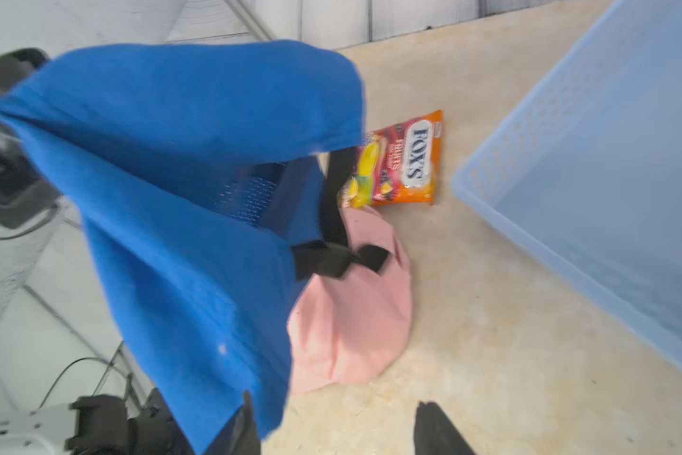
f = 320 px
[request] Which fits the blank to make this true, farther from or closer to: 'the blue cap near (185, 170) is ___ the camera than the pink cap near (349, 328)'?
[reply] Closer to.
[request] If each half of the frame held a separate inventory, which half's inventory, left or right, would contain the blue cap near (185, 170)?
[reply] Left.
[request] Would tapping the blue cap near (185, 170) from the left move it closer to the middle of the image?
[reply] Yes.
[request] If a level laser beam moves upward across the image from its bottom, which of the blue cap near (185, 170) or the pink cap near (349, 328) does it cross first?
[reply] The pink cap.
